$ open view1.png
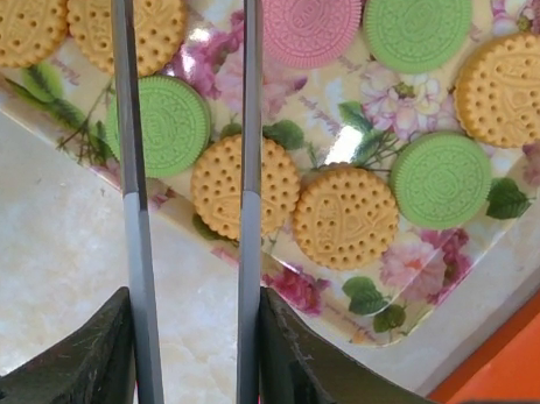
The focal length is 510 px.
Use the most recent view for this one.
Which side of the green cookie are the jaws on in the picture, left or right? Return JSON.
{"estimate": "right"}
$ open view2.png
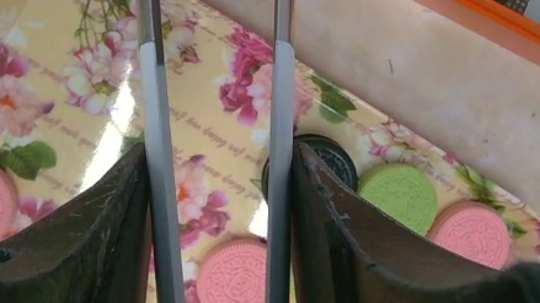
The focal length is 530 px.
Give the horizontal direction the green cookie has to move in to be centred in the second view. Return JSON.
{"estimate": "left"}
